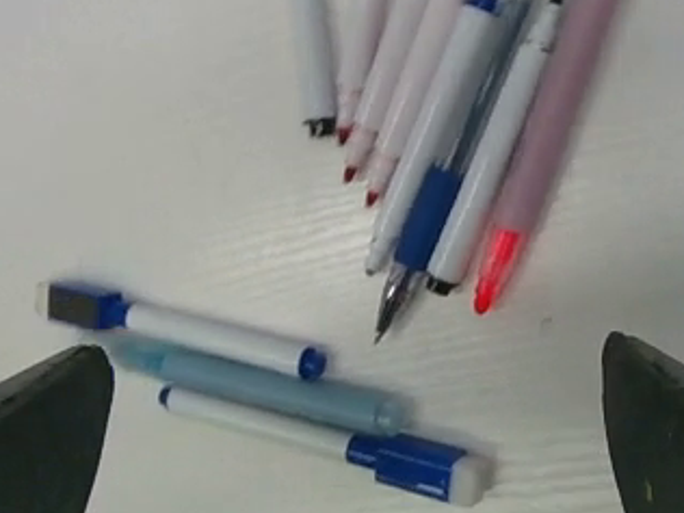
From the camera's viewpoint, the closer of the spot at (100, 269) and the spot at (589, 453) is the spot at (589, 453).
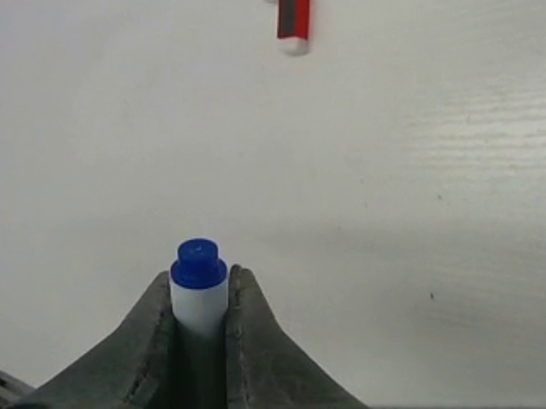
From the camera's viewpoint, the closer of the spot at (262, 313) and the spot at (322, 281) is the spot at (262, 313).
